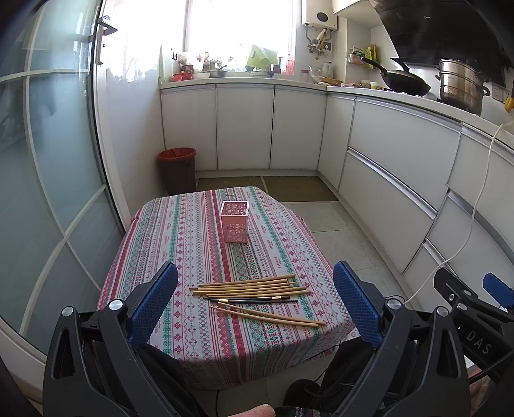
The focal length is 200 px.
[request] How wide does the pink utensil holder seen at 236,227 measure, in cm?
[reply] 7.2 centimetres
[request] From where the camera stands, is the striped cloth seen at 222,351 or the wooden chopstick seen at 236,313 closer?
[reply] the striped cloth
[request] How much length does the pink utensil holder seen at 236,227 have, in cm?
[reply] 12.3 centimetres
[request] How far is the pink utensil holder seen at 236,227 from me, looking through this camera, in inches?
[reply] 21.7 inches
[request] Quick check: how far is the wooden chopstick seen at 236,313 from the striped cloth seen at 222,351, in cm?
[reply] 9.5 centimetres
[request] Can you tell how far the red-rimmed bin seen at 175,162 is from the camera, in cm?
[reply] 113.2 centimetres
